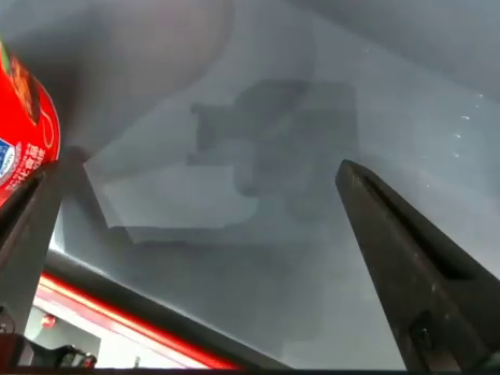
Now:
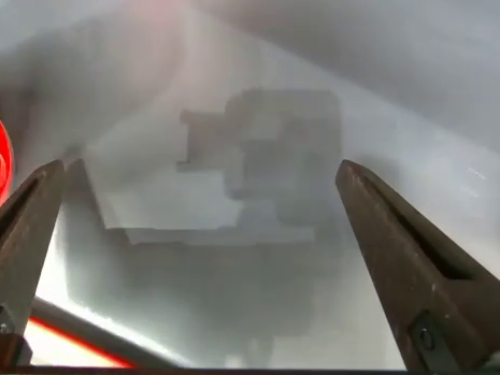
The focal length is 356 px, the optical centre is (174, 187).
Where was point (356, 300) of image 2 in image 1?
hidden
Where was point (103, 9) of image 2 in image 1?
out of view
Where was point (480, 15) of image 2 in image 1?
out of view
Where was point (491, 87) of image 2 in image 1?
out of view
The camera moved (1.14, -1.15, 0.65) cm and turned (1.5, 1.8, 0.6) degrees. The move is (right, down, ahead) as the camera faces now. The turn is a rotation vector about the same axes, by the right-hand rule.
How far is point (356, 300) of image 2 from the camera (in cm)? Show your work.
Same point in image 1: hidden, so can't triangulate
Depth by eye ≈ 13.8 cm
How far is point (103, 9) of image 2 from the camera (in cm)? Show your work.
Same point in image 1: out of view, so can't triangulate
Depth by eye ≈ 15.2 cm
